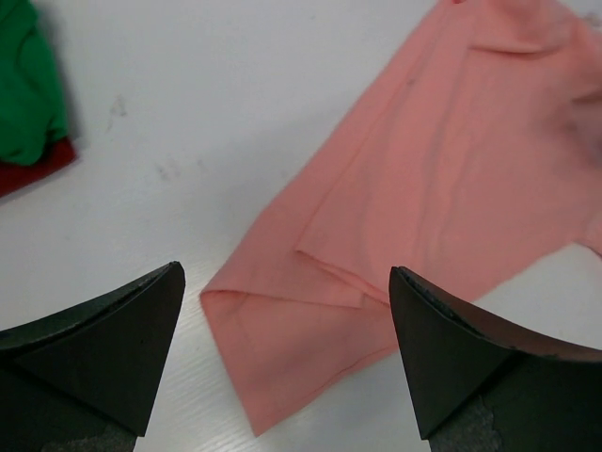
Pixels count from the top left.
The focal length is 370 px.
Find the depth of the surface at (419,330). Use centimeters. 11.4 centimeters
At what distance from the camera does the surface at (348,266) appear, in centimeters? 36.2 centimeters
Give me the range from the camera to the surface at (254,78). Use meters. 0.403 meters
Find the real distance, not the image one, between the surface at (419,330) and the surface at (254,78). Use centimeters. 36.0 centimeters
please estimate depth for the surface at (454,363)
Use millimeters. 87 millimeters
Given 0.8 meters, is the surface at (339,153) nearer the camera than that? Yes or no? Yes
